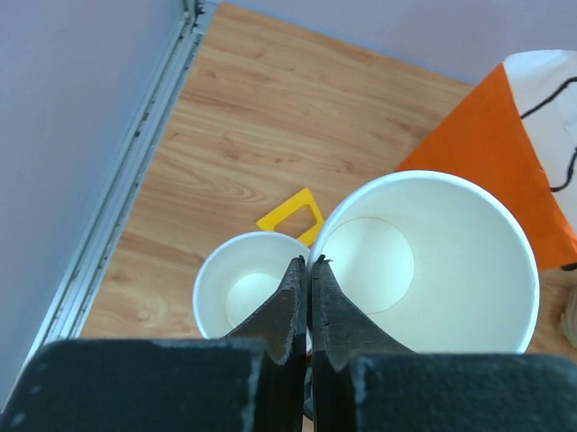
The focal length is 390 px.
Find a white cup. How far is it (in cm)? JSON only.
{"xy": [423, 242], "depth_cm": 18.7}
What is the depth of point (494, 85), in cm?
40.2
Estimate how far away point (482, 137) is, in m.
0.423
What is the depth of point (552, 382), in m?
0.031
